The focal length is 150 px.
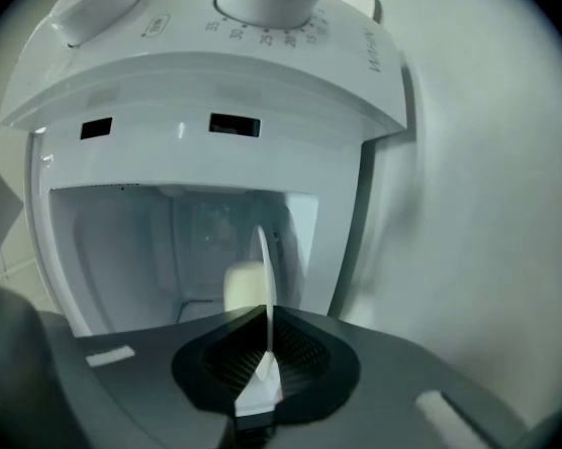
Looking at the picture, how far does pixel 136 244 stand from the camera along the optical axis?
0.638ft

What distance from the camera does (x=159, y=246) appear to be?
26.3cm

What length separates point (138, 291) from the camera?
0.184 m

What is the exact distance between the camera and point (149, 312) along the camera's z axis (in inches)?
7.79

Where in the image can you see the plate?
[267,270]

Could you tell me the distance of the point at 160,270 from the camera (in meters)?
0.261
